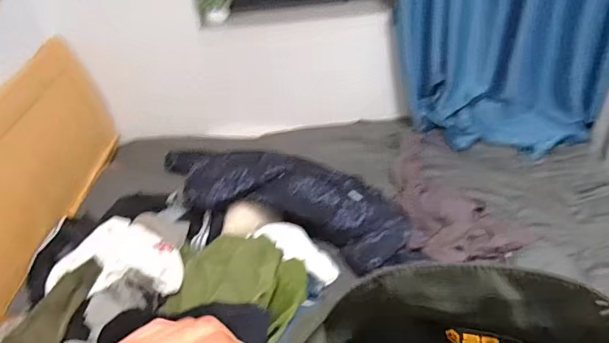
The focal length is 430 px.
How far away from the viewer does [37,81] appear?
1442 mm

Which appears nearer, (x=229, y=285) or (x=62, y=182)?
(x=229, y=285)

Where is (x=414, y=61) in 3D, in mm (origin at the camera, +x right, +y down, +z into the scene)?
(442, -444, 1751)

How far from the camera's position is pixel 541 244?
138.3 centimetres

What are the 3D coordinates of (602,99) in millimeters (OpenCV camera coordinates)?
(1188, -286, 1761)

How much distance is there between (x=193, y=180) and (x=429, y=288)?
49.27 inches

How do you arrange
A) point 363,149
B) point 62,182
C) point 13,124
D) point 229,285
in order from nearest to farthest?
point 229,285
point 13,124
point 62,182
point 363,149

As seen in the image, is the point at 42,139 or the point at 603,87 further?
the point at 603,87

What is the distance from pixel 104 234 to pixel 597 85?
189.4 cm

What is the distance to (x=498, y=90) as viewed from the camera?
1845mm

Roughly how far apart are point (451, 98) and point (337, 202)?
766mm

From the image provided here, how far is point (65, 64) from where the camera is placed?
155.7cm

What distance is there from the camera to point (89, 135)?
1649 millimetres

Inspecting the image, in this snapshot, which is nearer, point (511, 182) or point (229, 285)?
point (229, 285)

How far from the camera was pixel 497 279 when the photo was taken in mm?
206

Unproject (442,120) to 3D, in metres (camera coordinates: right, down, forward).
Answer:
(0.588, -0.219, 1.863)

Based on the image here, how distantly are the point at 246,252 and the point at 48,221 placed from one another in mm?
741

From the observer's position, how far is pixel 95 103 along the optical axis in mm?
1718

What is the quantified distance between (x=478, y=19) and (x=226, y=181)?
3.579ft

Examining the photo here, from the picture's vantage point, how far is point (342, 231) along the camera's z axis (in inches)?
52.84

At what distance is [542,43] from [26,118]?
188.3 centimetres

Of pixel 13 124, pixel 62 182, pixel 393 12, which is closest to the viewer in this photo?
pixel 13 124

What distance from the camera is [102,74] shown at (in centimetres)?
188.8
